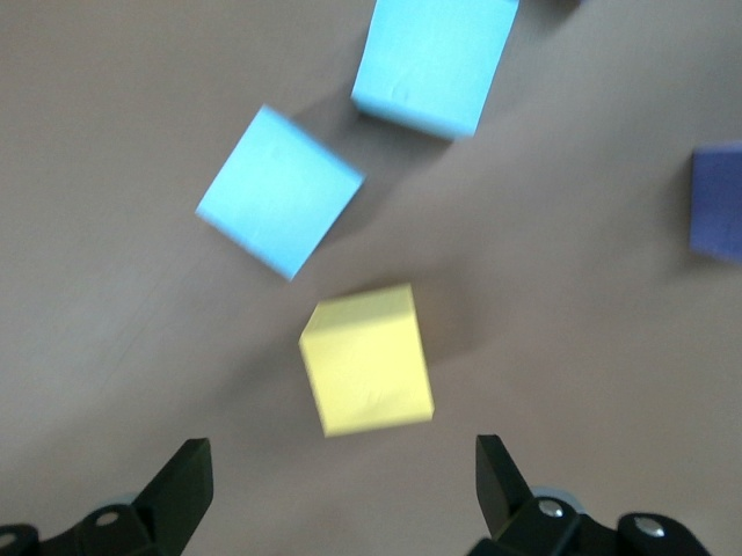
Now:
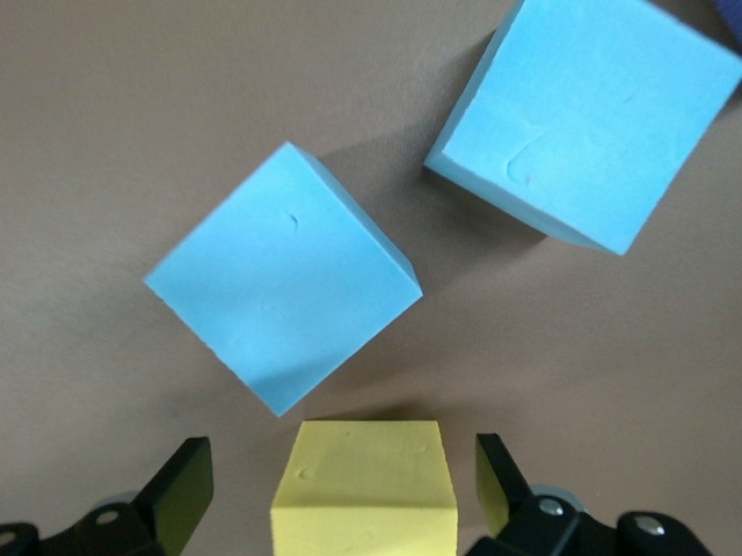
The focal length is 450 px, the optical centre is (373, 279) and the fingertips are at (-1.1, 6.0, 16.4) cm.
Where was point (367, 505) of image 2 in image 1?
[359, 323]
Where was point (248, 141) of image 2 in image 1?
[241, 115]
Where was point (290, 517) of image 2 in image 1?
[314, 340]
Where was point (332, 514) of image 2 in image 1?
[339, 333]
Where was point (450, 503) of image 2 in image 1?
[411, 311]
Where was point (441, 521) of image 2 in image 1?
[406, 323]
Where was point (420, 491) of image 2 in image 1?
[392, 309]
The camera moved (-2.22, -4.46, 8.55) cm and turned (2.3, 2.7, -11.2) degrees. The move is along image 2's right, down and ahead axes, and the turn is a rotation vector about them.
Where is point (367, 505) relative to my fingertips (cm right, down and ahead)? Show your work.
In image 1: (359, 323)
Lens distortion: small
Corrected for the turn = (359, 323) rotated by (-2.3, -2.7, 11.2) degrees = (328, 336)
Parallax in y = 336 - 505 = -169 px
Pixels from centre = 336 - 279 = 57 px
Depth = (focal length * move down - pixels from centre * move ahead) / parallax = (450 * (-4.46) - 57 * 8.55) / (-169) = (-2007 - 487.35) / (-169) = -2494.35 / (-169) = 14.8 cm
Right of the camera = (x - centre x) * depth / focal length = (367 - 373) * 14.8 / 450 = -0.2 cm
Down from the camera = (y - centre y) * depth / focal length = (505 - 279) * 14.8 / 450 = 7.4 cm
From the fingertips = (right, down, depth) - fingertips = (-0.2, 7.4, 14.8) - (-1.1, 6.0, 16.4) = (0.9, 1.4, -1.6) cm
If I closed now, would that point be between the fingertips? maybe
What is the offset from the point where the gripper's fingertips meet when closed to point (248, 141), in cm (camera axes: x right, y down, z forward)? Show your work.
In image 1: (241, 115)
Lens distortion: small
Corrected for the turn = (241, 115) rotated by (-2.3, -2.7, 11.2) degrees = (253, 109)
Parallax in y = 109 - 141 = -32 px
Pixels from centre = 109 - 279 = -170 px
Depth = (focal length * move down - pixels from centre * move ahead) / parallax = (450 * (-4.46) - (-170) * 8.55) / (-32) = (-2007 - (-1453.5)) / (-32) = -553.5 / (-32) = 17.3 cm
Right of the camera = (x - centre x) * depth / focal length = (248 - 373) * 17.3 / 450 = -4.8 cm
Down from the camera = (y - centre y) * depth / focal length = (141 - 279) * 17.3 / 450 = -5.3 cm
From the fingertips = (right, down, depth) - fingertips = (-4.8, -5.3, 17.3) - (-1.1, 6.0, 16.4) = (-3.7, -11.3, 0.9) cm
If I closed now, would that point be between the fingertips? no
